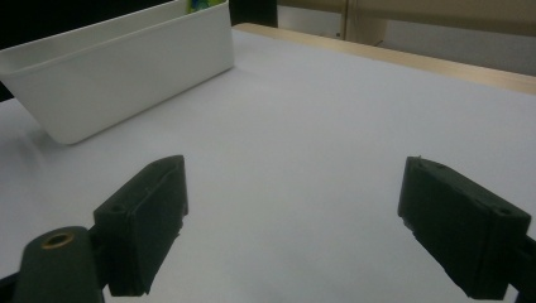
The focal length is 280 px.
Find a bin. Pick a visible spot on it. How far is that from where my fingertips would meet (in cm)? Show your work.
Where the fingertips would meet: at (289, 172), depth ≈ 11.2 cm
Bin: at (127, 76), depth ≈ 31.7 cm
Forward = object depth − fingertip depth = 31.7 − 11.2 = 20.5 cm
Right of the fingertips ≈ -17.2 cm
Down from the fingertips ≈ -9.7 cm
Total distance = √(forward² + right² + down²) = √(20.5² + (-17.2)² + (-9.7)²) = 28.5 cm
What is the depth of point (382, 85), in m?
0.346
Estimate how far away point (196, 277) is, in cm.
18.4
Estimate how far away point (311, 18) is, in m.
2.469
